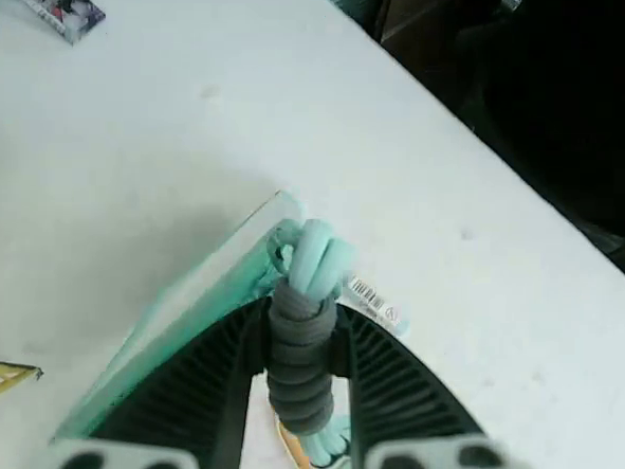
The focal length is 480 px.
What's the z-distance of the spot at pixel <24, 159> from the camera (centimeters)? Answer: 38.1 centimeters
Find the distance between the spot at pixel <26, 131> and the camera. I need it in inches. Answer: 15.4 inches
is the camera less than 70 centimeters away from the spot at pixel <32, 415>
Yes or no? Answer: yes
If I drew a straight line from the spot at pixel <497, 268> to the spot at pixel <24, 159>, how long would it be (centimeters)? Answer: 40.6 centimeters
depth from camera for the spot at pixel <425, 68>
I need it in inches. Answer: 52.4 inches
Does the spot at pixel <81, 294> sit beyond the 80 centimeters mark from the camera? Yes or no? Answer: no
